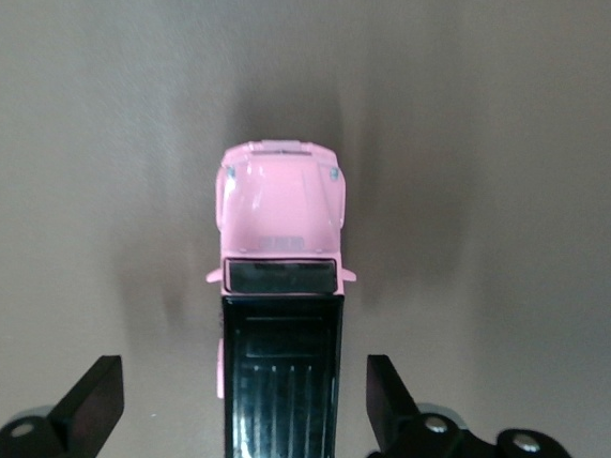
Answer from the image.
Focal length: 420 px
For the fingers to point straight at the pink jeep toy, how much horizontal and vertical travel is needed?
Go 13 millimetres right and 35 millimetres up.
